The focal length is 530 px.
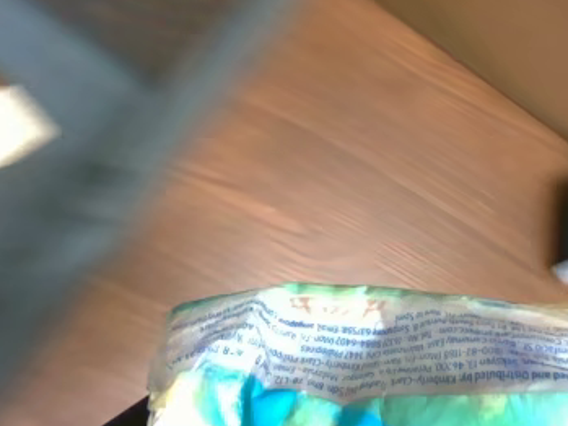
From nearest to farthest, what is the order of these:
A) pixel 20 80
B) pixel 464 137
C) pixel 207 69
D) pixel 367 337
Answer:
pixel 367 337, pixel 20 80, pixel 207 69, pixel 464 137

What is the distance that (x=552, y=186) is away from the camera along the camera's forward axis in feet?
1.899

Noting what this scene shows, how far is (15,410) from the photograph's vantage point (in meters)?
0.432

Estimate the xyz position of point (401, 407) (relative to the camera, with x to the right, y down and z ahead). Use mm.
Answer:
(15, 25, 65)

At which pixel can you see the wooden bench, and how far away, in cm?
(391,174), 53.6 cm

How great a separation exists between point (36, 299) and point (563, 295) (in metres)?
0.515

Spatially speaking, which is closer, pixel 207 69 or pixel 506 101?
pixel 207 69

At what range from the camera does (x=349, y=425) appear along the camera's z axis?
0.065 meters

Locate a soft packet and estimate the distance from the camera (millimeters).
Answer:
(383, 402), 66 millimeters

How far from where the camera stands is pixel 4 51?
0.443 meters

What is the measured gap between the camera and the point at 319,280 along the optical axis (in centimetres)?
50.1

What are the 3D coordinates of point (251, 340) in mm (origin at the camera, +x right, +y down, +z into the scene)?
(-4, 18, 76)

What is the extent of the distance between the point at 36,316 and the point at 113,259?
0.235 ft

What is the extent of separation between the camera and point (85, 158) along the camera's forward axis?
445 mm

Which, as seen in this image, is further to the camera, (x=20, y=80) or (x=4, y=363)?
(x=20, y=80)

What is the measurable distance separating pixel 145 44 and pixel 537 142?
430mm

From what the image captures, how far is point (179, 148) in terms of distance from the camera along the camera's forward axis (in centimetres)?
49.4

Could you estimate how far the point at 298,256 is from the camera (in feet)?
1.641

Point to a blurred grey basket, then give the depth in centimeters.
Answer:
[98, 124], 45.2 centimeters

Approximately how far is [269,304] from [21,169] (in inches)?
15.92
